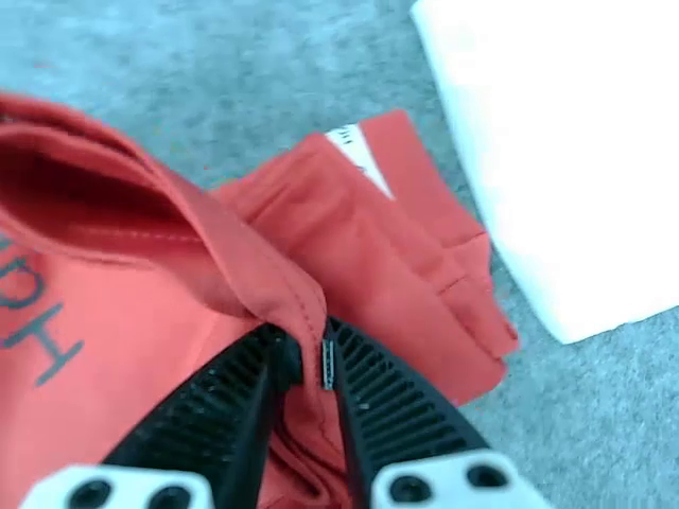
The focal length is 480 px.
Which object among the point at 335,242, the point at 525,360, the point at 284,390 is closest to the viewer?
the point at 284,390

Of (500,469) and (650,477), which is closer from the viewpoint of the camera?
(500,469)

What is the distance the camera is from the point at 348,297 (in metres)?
0.152

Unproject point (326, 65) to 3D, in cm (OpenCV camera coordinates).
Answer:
(0.0, -7.2, 18.8)

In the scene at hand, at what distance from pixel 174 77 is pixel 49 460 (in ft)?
0.440

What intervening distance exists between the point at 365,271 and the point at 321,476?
0.197 feet

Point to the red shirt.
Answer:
(403, 285)

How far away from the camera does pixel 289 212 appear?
15.2 cm

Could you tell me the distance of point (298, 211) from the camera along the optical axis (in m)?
0.153

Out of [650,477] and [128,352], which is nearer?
[128,352]

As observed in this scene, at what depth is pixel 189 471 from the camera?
80 mm

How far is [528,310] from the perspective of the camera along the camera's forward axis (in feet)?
0.646

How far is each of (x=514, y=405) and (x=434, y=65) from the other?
0.138 meters

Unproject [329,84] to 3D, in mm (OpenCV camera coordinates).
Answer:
(1, -64, 188)

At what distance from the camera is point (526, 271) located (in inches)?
7.39

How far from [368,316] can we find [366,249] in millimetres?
21

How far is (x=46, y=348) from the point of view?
5.90 inches

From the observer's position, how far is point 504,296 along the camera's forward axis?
0.639 ft
